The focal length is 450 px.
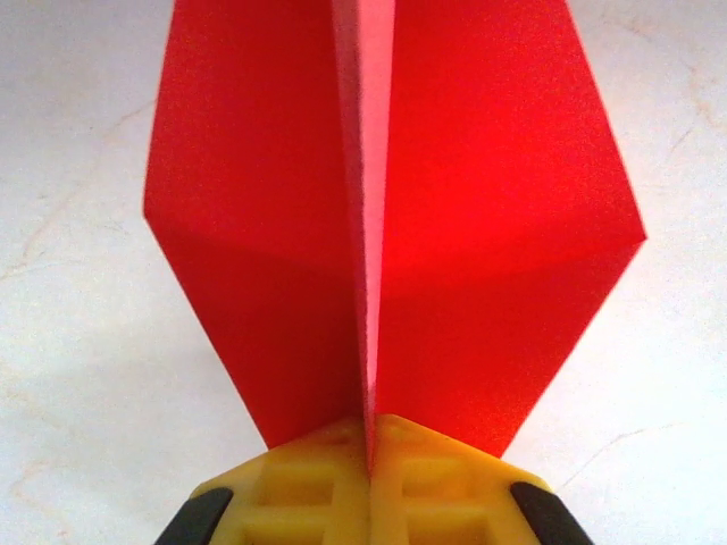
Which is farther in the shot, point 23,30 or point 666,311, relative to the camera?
point 666,311

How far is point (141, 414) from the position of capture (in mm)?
118

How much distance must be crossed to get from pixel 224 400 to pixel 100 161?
66 millimetres

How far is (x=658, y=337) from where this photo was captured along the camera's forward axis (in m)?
0.122

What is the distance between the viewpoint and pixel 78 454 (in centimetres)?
12.0

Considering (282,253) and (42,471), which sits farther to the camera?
(42,471)

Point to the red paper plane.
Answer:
[489, 227]

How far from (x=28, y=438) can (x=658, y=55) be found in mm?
183

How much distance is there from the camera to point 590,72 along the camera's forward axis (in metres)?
0.101

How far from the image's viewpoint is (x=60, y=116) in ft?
0.314

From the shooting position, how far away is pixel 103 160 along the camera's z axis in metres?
0.099

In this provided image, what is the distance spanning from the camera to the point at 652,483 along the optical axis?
0.137 metres

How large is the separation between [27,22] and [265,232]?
2.56 inches

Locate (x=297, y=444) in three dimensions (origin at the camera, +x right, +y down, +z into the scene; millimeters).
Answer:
(-12, 30, 77)

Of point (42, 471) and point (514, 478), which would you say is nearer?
point (514, 478)

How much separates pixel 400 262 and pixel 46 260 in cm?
8.3

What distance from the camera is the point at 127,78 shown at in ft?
0.310

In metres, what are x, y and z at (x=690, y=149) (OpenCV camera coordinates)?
(0.080, -0.030, 0.108)
